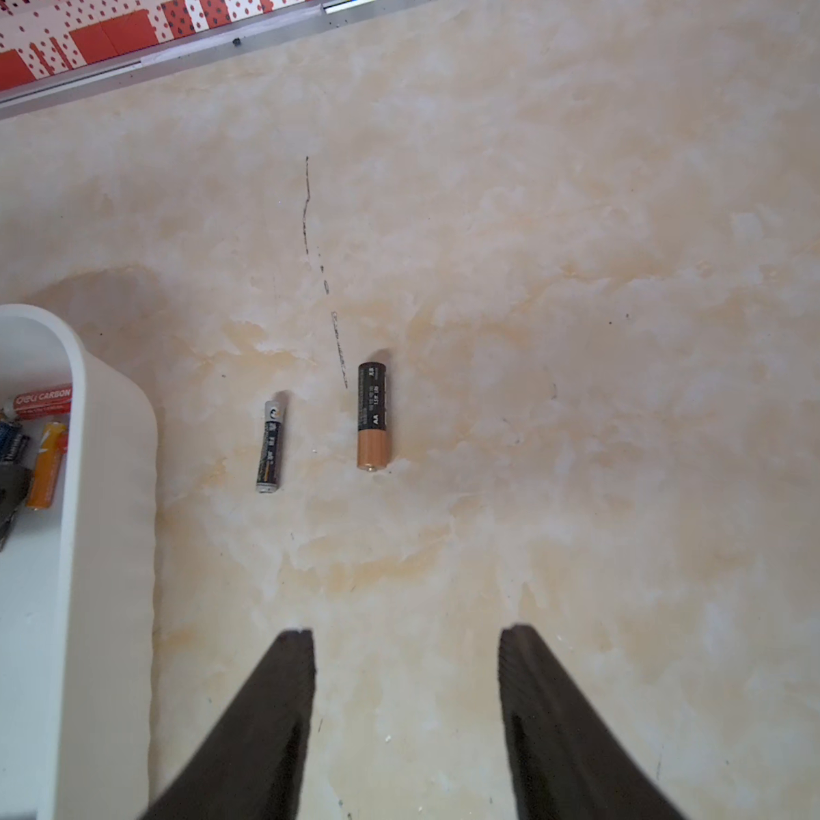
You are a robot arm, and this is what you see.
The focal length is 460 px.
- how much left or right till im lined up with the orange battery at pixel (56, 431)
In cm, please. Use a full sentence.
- To be in line with the orange battery at pixel (56, 431), the fingertips should slide 18.9 cm left.
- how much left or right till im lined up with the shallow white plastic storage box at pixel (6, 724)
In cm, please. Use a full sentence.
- To be in line with the shallow white plastic storage box at pixel (6, 724), the fingertips should slide 18.6 cm left.
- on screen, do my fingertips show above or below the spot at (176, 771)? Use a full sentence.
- The fingertips appear above the spot at (176, 771) in the image.
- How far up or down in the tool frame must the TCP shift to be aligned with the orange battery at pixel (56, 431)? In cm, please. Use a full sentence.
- In the tool frame, the vertical correction needed to align with the orange battery at pixel (56, 431) is 3.6 cm down.
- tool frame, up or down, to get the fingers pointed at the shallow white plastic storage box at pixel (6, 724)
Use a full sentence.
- To aim directly at the shallow white plastic storage box at pixel (6, 724), the end effector must shift, in its own frame, down.
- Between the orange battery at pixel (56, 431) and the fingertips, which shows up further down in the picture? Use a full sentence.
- The fingertips are further down in the picture.
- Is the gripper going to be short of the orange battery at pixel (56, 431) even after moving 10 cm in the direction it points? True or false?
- True.
